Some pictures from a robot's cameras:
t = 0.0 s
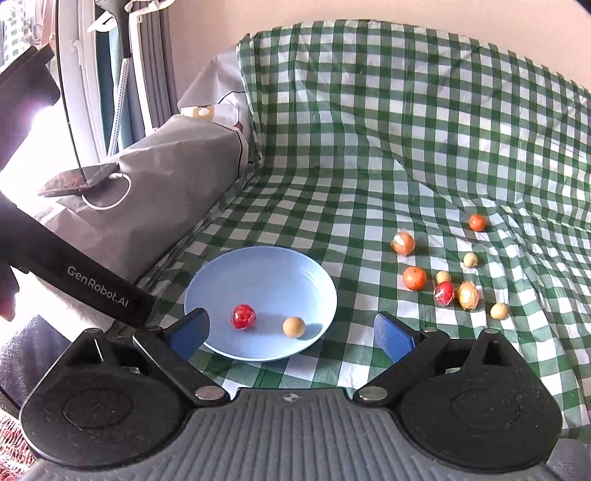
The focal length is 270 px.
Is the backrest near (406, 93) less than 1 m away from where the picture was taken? yes
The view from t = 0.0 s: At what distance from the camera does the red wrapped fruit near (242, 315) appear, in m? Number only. 0.318
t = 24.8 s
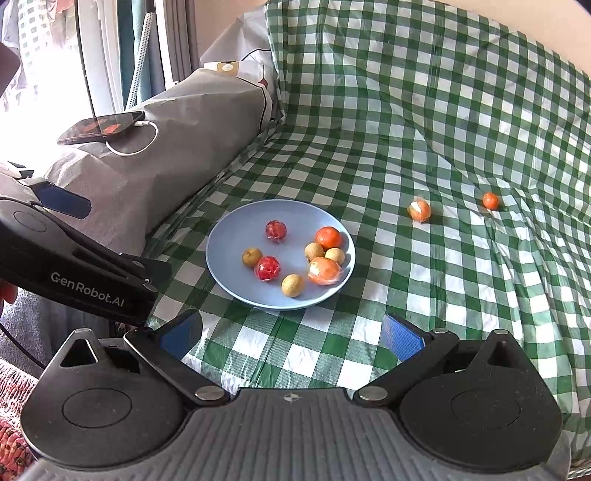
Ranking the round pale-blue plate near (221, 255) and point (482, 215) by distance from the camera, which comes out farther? point (482, 215)
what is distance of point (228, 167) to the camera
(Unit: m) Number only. 0.505
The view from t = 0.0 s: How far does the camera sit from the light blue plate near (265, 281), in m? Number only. 0.392
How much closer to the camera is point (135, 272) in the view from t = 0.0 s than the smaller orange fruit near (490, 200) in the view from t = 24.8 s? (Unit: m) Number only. 0.110
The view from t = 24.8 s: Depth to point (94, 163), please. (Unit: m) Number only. 0.280
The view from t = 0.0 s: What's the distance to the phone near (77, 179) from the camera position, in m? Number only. 0.318
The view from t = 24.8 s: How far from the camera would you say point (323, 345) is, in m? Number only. 0.293
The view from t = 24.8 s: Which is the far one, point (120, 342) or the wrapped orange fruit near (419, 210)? wrapped orange fruit near (419, 210)
